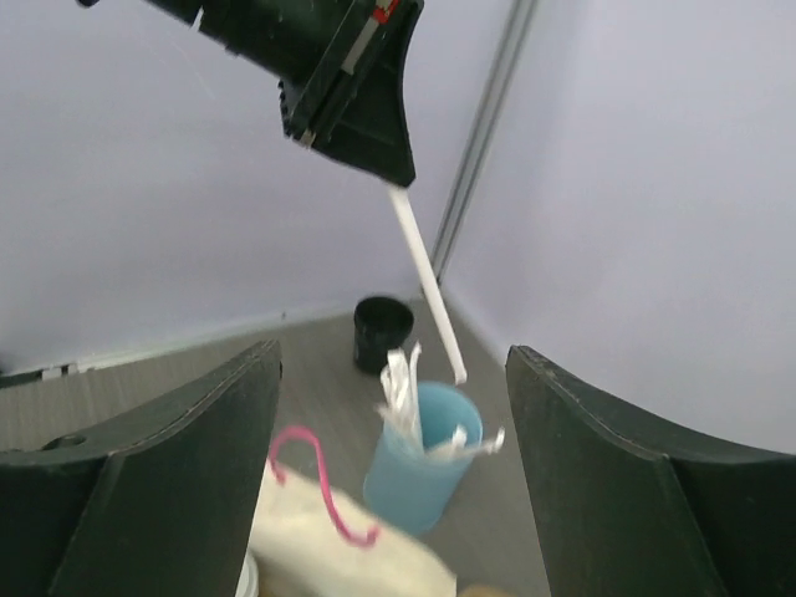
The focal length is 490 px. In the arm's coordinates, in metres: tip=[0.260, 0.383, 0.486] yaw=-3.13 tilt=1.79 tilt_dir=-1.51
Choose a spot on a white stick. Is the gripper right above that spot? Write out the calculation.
White stick: at (423, 280)
Going straight down, the gripper lands: below the image
Gap right in the image ≈ 0.047 m
Gap up in the image ≈ 0.203 m
Image right, in the arm's axes = (cos(yaw), sin(yaw)) = (cos(-3.13), sin(-3.13)) = (-1.000, -0.012)
Image up, in the arm's axes = (-sin(yaw), cos(yaw)) = (0.012, -1.000)
Move = gap right × image right + gap up × image up = 0.047 × (-1.000, -0.012) + 0.203 × (0.012, -1.000) = (-0.045, -0.204) m
Target = tip + move = (0.260, 0.383) + (-0.045, -0.204) = (0.215, 0.179) m
Distance to move = √((-0.045)² + (-0.204)²) = 0.209 m
Lined up (within 0.02 m)? 0.209 ≥ 0.02, so no
